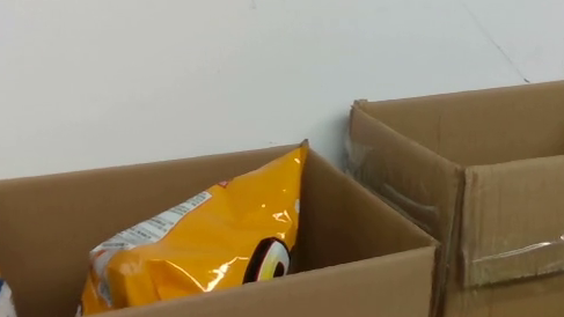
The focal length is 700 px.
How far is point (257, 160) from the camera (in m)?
0.572
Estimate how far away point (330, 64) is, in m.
0.591
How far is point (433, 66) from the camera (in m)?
0.628
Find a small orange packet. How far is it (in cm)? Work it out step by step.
Pixel: (228, 237)
Edges: (80, 309), (299, 206)
Size in pixels = √((299 - 80)² + (309 - 206)²) = 242 px
True size ≈ 17.2 cm
Depth = focal length × true size / size in pixels = 700 × 17.2 / 242 = 49.8 cm
